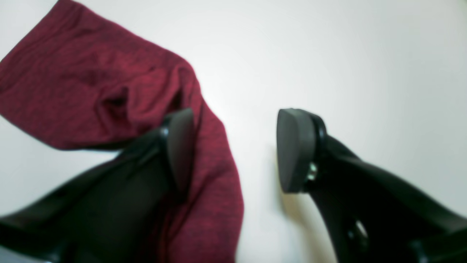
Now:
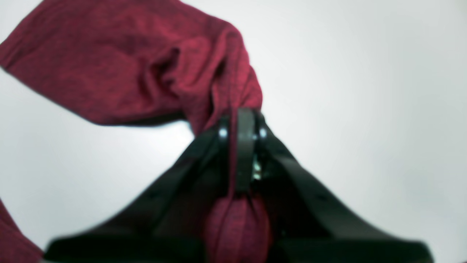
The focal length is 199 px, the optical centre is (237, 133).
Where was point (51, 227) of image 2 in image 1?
hidden
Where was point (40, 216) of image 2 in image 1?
hidden
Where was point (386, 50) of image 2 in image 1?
[341, 65]
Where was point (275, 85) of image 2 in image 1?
[237, 107]
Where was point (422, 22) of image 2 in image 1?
[375, 35]
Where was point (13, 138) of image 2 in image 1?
out of view
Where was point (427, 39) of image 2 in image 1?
[380, 52]
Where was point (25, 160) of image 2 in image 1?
[10, 193]
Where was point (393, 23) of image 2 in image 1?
[346, 39]
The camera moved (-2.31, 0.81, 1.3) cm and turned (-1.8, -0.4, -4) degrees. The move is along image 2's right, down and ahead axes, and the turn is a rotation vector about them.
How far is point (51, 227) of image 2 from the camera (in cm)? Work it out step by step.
In image 1: hidden, so can't triangulate
Estimated depth: about 9.7 cm
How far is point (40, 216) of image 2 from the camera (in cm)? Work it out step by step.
In image 1: hidden, so can't triangulate
Estimated depth: about 9.7 cm
